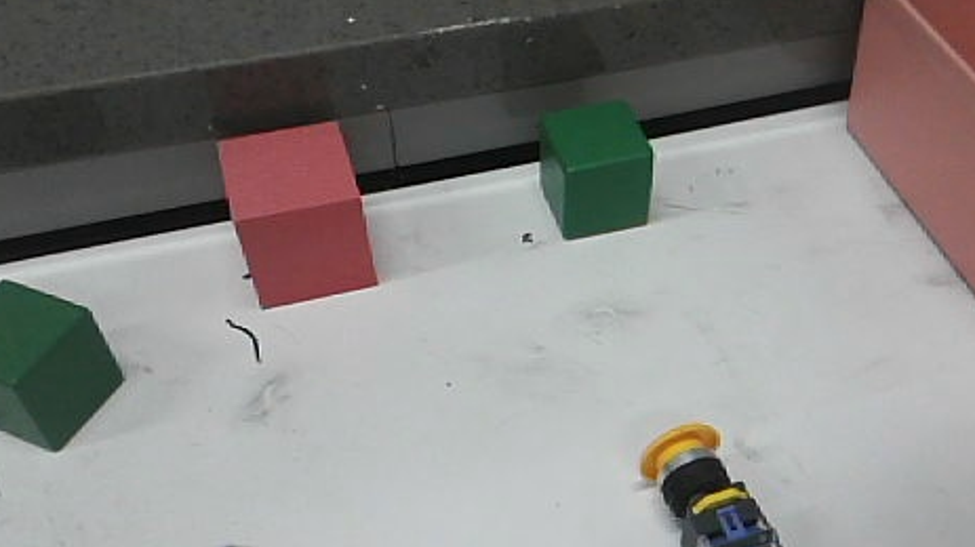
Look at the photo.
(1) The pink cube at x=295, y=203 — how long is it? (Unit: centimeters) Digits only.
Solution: 8.2
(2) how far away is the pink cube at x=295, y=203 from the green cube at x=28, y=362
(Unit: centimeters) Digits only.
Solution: 13.1
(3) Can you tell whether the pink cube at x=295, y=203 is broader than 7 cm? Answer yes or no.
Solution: No.
